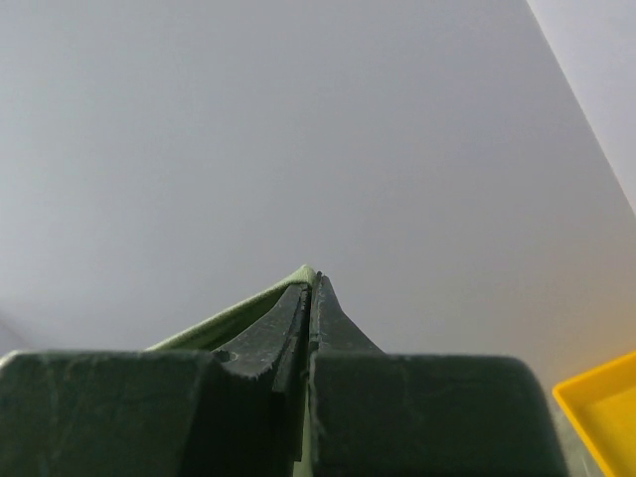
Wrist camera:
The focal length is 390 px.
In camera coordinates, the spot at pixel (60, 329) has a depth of 85 centimetres.
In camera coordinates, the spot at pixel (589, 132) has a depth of 60 centimetres.
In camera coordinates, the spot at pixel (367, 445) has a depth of 3 centimetres.
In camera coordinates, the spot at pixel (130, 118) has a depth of 66 centimetres.
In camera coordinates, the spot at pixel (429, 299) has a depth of 73 centimetres.
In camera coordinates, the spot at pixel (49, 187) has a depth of 72 centimetres.
